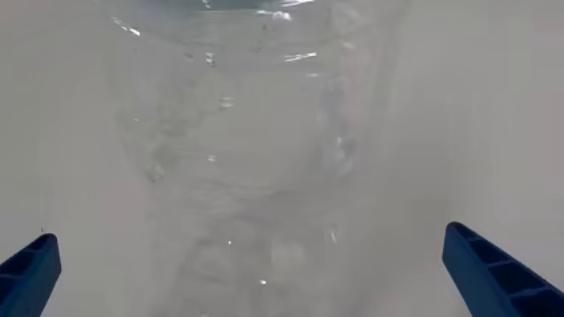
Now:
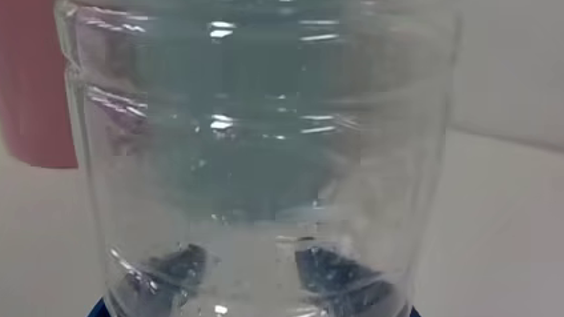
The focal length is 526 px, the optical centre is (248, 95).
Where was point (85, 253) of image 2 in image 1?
[28, 38]
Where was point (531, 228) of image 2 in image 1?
[516, 19]
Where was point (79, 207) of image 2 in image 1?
out of view
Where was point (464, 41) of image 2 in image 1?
out of view
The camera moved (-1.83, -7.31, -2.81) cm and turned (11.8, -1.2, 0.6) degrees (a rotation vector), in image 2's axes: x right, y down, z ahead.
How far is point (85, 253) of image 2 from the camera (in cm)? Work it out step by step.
In image 1: (28, 38)
Lens distortion: small
Corrected for the turn = (28, 38) rotated by (-11.8, 1.2, -0.6) degrees = (41, 149)
Shift in y = 149 − 253 = -104 px
Pixels from centre = 149 − 95 = 54 px
Depth = (focal length × move down − pixels from centre × move ahead) / shift = (526 × (-7.31) − 54 × (-2.81)) / (-104) = (-3845.06 − (-151.74)) / (-104) = -3693.32 / (-104) = 35.5 cm
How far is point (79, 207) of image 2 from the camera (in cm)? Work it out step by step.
In image 1: out of view, so can't triangulate
Depth by eye ≈ 38.8 cm
